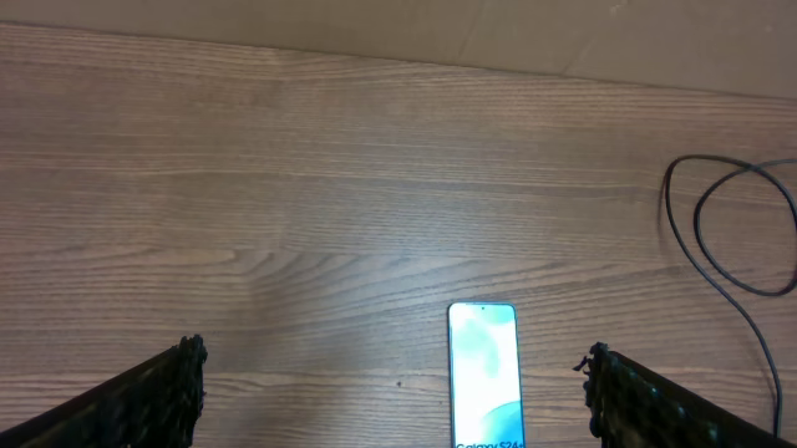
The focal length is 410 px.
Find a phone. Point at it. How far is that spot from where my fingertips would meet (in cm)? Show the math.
Where the fingertips would meet: at (395, 367), depth ≈ 9.5 cm
Phone: at (482, 322), depth ≈ 43.8 cm
Forward = object depth - fingertip depth = 43.8 - 9.5 = 34.3 cm
Right of the fingertips ≈ 9.0 cm
Down from the fingertips ≈ 7.3 cm
Total distance = √(forward² + right² + down²) = √(34.3² + 9.0² + 7.3²) = 36.2 cm
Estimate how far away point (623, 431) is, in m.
0.084
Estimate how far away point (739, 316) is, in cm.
49.3
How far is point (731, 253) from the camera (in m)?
0.514
